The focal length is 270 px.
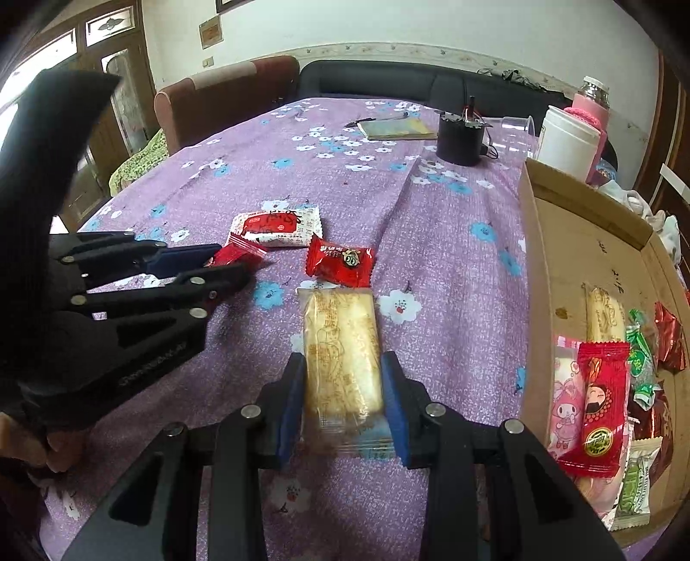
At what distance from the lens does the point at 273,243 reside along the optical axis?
0.184 metres

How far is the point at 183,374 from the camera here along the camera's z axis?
0.125 meters

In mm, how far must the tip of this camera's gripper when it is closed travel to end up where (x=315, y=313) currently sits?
29

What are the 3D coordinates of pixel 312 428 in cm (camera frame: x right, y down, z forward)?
(-1.3, 5.9, 10.2)

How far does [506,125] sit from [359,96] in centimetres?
123.6

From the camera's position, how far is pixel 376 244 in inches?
7.09

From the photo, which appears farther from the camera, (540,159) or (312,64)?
(312,64)

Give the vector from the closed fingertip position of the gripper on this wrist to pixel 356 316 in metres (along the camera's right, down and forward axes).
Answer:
(0.006, -0.023, 0.004)

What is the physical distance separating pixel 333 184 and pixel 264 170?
97mm

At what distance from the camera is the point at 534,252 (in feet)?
0.462

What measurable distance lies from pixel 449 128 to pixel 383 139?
0.342ft

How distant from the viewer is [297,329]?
143 millimetres

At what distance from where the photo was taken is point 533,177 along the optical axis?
201mm

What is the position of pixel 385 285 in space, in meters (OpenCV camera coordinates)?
(0.026, -0.003, 0.159)

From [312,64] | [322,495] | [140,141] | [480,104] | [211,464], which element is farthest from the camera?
[140,141]

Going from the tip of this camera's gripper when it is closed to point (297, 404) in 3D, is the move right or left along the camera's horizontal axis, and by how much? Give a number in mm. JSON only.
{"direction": "left", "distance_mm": 18}

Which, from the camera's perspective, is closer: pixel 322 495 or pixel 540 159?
pixel 322 495

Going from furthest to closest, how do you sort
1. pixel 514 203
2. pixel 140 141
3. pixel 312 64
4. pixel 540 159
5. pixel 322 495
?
pixel 140 141 > pixel 312 64 > pixel 540 159 > pixel 514 203 > pixel 322 495

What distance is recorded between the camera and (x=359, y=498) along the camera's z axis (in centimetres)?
8.6

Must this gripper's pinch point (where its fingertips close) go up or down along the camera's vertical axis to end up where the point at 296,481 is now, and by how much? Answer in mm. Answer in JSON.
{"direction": "down", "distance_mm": 47}

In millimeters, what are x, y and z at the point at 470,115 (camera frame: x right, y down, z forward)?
(156, -212, 243)

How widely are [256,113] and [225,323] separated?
1587 millimetres

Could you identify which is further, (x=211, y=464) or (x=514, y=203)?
(x=514, y=203)

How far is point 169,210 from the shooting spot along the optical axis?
24.2 cm

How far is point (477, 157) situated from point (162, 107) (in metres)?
1.389

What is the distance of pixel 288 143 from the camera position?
1.089ft

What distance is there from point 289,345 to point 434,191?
18.3 centimetres
